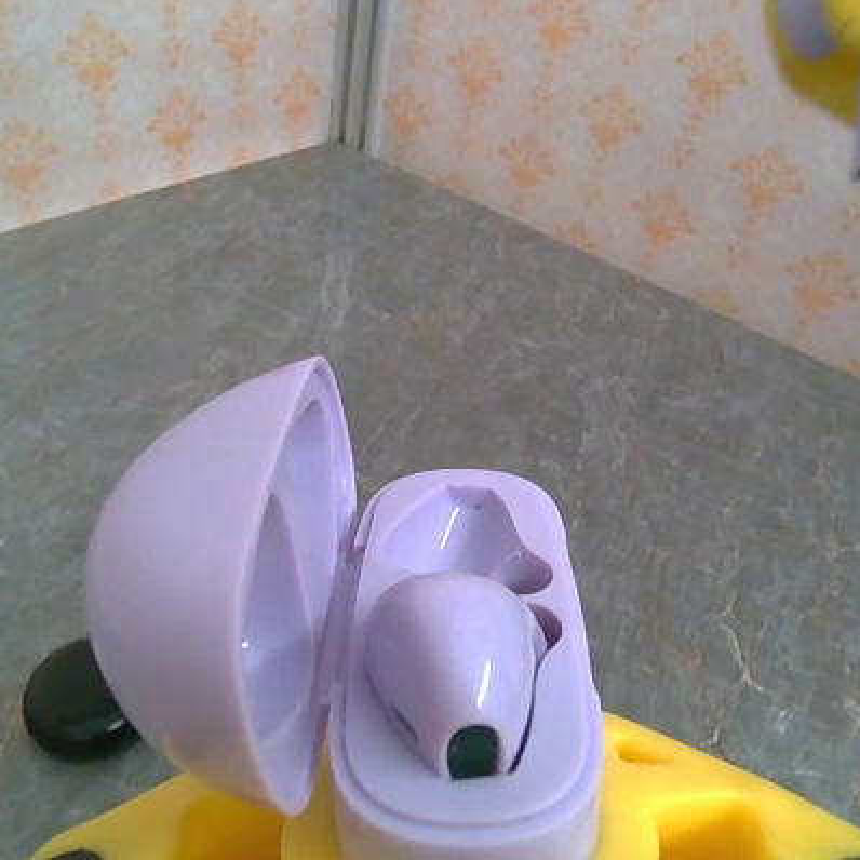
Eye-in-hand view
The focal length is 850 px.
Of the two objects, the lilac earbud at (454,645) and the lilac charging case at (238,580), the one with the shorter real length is the lilac earbud.
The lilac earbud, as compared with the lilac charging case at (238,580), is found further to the right in the image.
